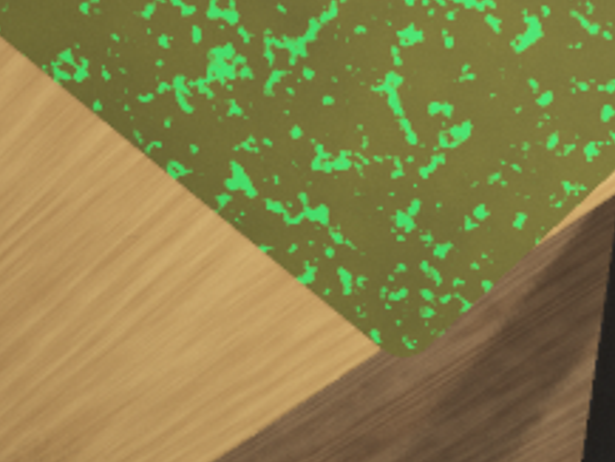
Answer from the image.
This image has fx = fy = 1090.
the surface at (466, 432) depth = 1.578 m
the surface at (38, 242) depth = 0.515 m
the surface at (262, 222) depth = 0.472 m
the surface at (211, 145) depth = 0.463 m
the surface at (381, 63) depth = 0.423 m
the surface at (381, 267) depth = 0.464 m
